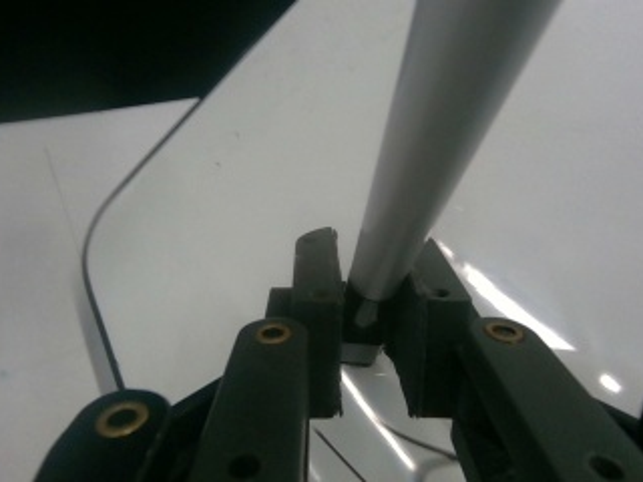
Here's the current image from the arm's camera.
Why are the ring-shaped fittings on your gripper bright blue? They aren't blue; the ring-shaped fittings on the gripper are a brassy gold colour.
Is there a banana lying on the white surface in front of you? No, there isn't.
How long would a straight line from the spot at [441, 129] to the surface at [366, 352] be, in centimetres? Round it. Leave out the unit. 6
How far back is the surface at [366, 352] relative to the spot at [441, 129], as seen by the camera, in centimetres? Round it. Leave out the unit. 5
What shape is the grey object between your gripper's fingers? It is a long, straight rod with a rounded, cylindrical shape.
